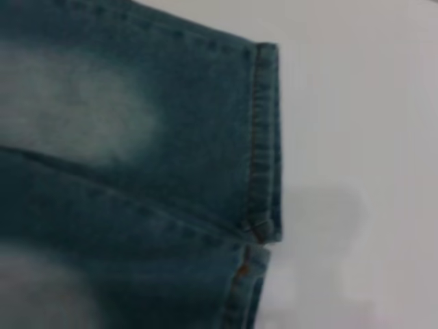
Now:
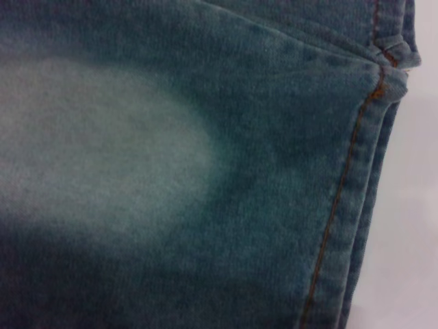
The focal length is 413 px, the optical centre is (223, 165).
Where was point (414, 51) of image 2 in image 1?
[278, 226]
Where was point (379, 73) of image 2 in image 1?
[244, 255]
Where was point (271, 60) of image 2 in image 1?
[155, 238]
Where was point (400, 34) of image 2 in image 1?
[268, 211]
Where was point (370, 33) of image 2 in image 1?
[244, 209]
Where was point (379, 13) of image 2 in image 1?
[252, 192]
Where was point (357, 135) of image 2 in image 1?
[229, 304]
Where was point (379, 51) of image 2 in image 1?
[249, 228]
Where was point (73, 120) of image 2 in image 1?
out of view
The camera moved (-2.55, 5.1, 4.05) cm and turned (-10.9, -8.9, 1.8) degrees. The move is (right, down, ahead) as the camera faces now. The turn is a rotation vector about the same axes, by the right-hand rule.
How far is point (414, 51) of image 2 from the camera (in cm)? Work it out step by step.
Same point in image 1: (278, 226)
Lens distortion: small
With the camera's turn undone = (278, 226) rotated by (10.9, 8.9, -1.8) degrees = (345, 145)
Shift in y = 145 − 51 = 94 px
Pixels from centre = 145 − 165 = -20 px
Depth = (focal length × move down − pixels from centre × move ahead) ÷ shift = (413 × 5.1 − (-20) × 4.05) ÷ 94 = (2106.3 − (-81)) ÷ 94 = 2187.3 ÷ 94 = 23.3 cm
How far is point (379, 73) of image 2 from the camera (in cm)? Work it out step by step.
Same point in image 1: (244, 255)
Lens distortion: small
With the camera's turn undone = (244, 255) rotated by (10.9, 8.9, -1.8) degrees = (310, 174)
Shift in y = 174 − 73 = 101 px
Pixels from centre = 174 − 165 = 9 px
Depth = (focal length × move down − pixels from centre × move ahead) ÷ shift = (413 × 5.1 − 9 × 4.05) ÷ 101 = (2106.3 − 36.45) ÷ 101 = 2069.85 ÷ 101 = 20.5 cm
